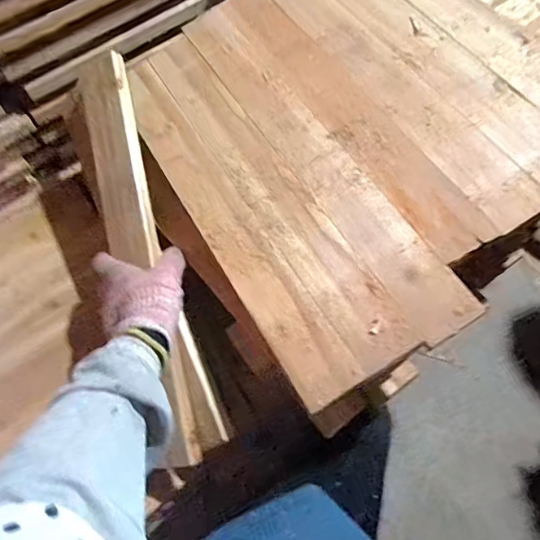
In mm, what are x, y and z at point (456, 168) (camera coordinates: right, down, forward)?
(190, -103, 499)

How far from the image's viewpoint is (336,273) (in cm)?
48.3

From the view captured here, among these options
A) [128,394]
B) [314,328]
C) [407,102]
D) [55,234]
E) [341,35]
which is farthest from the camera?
[55,234]

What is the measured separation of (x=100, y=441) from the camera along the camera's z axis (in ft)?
1.20

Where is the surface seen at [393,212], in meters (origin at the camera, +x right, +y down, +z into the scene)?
(0.124, -0.058, 0.496)

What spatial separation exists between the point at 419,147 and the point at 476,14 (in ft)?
0.64

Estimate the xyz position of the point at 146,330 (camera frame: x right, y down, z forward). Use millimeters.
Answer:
(-115, 57, 459)

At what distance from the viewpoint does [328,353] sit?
0.46 meters

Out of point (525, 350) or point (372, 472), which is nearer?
point (372, 472)

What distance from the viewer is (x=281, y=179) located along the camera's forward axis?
54.0 cm

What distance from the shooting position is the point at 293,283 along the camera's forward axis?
1.606 feet

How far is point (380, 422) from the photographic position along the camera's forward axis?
0.62 metres

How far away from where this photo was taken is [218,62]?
62.8cm

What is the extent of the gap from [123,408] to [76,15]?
512 millimetres

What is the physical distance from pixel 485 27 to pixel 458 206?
0.24 meters

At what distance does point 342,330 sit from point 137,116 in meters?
0.38

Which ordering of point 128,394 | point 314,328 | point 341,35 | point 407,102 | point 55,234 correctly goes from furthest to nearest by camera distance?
point 55,234, point 341,35, point 407,102, point 314,328, point 128,394

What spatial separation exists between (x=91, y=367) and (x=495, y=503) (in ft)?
3.35

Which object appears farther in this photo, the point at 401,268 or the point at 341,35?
the point at 341,35

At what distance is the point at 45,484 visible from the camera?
30.9cm

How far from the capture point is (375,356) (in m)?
0.45

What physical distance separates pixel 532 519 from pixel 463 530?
166mm

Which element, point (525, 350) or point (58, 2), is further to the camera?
point (525, 350)
